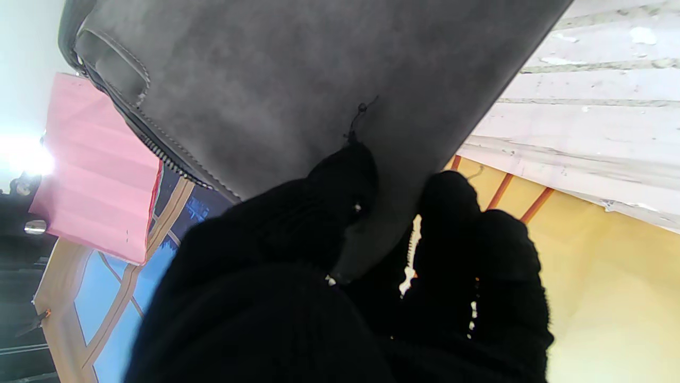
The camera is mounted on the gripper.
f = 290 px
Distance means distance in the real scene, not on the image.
The spot at (2, 281) and the spot at (629, 57) sit about 4.006 meters from each other.
In camera coordinates, the spot at (552, 75) has a depth of 0.234 meters.
Of the spot at (652, 182) and the spot at (629, 57), the shallower in depth is the spot at (629, 57).
A string stretched from the spot at (667, 263) to the spot at (652, 182) would measure 0.171 meters.
Between the spot at (667, 263) and the spot at (98, 311), the one more in the foreground is the spot at (667, 263).
Relative to the camera, the spot at (57, 229) sits at a depth of 0.301 meters.
